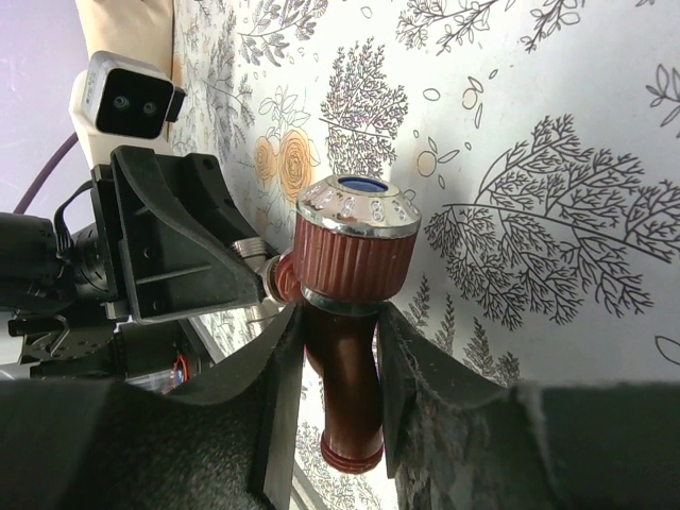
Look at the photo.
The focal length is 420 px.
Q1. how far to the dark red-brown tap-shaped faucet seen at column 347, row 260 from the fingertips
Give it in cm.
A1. 4.2cm

